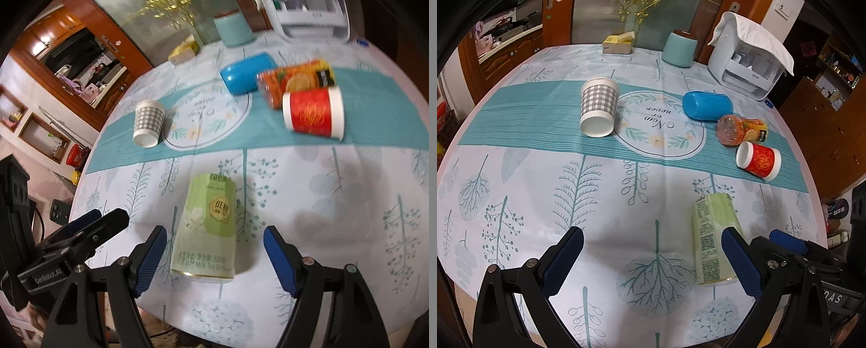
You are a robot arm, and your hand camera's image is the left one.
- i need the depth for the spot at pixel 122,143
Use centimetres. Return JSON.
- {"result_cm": 40}
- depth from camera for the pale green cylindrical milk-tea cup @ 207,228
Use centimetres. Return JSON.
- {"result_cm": 14}
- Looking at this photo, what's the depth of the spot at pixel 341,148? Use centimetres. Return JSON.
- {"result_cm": 17}
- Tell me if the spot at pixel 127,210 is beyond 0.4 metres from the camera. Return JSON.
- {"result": false}
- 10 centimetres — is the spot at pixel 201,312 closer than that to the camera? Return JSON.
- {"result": false}
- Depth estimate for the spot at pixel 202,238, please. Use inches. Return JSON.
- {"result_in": 5}
